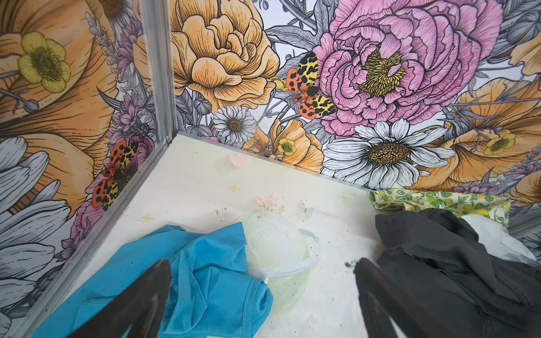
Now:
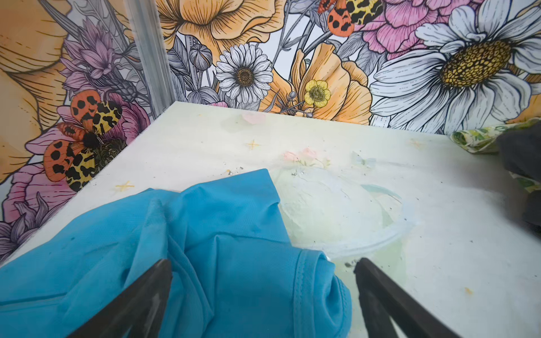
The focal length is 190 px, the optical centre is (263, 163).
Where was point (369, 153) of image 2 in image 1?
[311, 203]
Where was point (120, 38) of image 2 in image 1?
[143, 95]
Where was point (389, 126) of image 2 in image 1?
[333, 176]
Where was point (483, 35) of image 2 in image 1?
[393, 139]
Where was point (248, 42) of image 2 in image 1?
[241, 106]
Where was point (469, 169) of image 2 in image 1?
[368, 222]
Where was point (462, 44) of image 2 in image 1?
[381, 141]
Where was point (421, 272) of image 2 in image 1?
[313, 288]
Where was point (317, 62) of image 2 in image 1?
[289, 129]
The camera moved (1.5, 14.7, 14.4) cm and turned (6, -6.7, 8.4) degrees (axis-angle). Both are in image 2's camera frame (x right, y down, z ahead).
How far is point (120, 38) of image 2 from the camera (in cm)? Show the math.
In image 1: (143, 95)
Lens distortion: small, but non-square pixels can throw off triangulation
Estimated depth ~ 33.6 cm
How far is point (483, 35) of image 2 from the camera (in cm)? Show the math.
In image 1: (393, 139)
Lens distortion: small, but non-square pixels can throw off triangulation
Estimated depth ~ 33.6 cm
